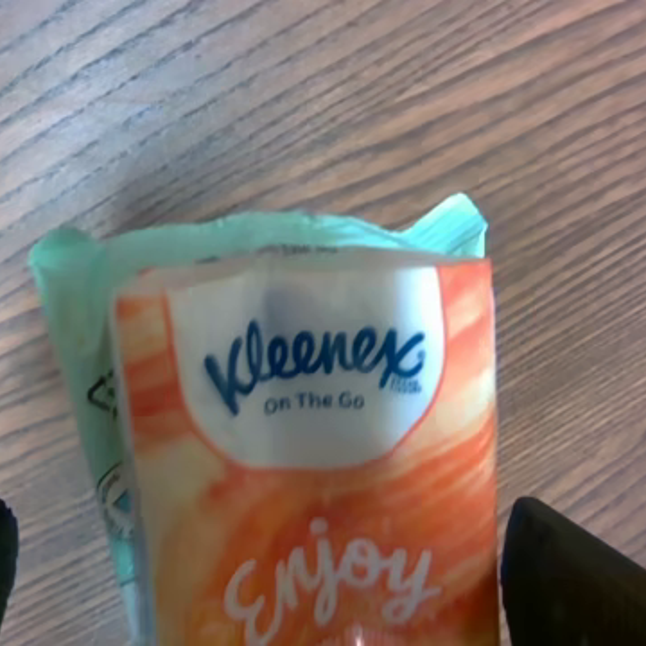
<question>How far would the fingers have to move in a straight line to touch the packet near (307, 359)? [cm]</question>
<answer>about 4 cm</answer>
